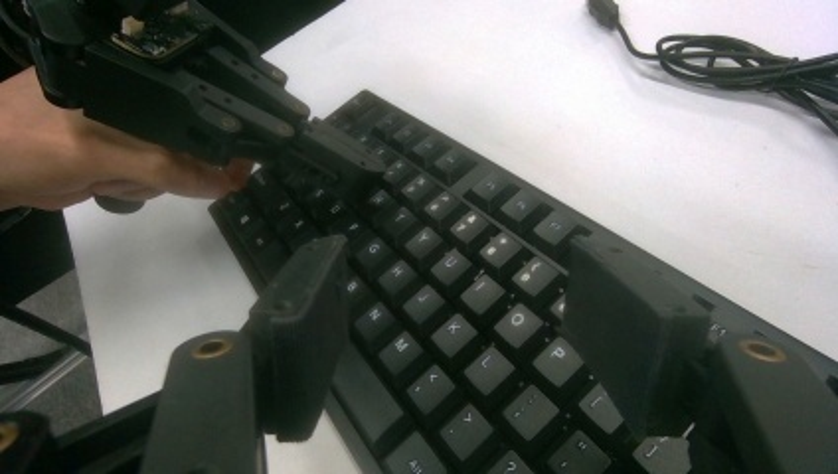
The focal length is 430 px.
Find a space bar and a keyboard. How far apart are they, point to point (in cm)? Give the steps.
Space bar: at (368, 401), depth: about 15.6 cm
Keyboard: at (469, 394), depth: about 15.0 cm
Difference across the image: about 3.6 cm
Depth difference = 15.6 - 15.0 = 0.6 cm
Straight-line distance = sqrt(difference across the image^2 + depth difference^2) = sqrt(3.6^2 + 0.6^2) = 3.6 cm
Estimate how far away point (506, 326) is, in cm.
15.5
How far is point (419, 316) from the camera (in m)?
0.168
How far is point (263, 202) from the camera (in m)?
0.244
